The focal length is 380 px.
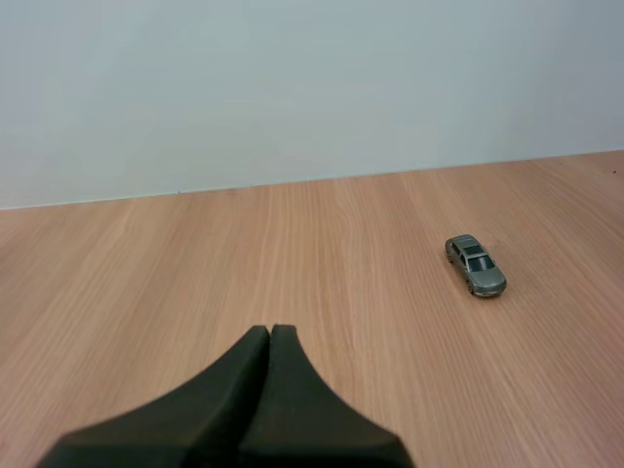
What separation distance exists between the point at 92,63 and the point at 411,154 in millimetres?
376

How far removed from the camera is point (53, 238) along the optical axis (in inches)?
16.91

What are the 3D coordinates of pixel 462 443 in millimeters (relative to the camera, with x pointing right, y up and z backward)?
(82, -113, -206)

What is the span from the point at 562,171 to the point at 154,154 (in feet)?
1.613

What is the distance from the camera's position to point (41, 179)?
1.570 feet

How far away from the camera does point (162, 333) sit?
0.294 m

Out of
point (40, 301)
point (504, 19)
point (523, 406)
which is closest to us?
point (523, 406)

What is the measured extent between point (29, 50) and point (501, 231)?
1.679 ft

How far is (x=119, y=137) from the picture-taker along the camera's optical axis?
1.473 feet

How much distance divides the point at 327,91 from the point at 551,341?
1.073 feet

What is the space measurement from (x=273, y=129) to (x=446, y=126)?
20.7 cm

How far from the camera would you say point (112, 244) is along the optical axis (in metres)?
0.408

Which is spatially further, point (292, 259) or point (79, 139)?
point (79, 139)

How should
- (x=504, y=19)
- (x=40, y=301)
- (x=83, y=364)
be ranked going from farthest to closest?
(x=504, y=19)
(x=40, y=301)
(x=83, y=364)

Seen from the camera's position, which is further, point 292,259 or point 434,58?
point 434,58

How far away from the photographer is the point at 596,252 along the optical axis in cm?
32.3

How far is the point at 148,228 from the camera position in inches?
16.85

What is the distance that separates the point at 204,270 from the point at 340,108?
0.240 meters

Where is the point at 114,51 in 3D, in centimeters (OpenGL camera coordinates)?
(-21.0, 19.6, -39.3)

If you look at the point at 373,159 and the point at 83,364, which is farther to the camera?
the point at 373,159

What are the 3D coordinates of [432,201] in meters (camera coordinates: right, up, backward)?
(0.131, 0.040, -0.418)

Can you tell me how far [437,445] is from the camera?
0.207 m

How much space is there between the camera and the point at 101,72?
0.405 m
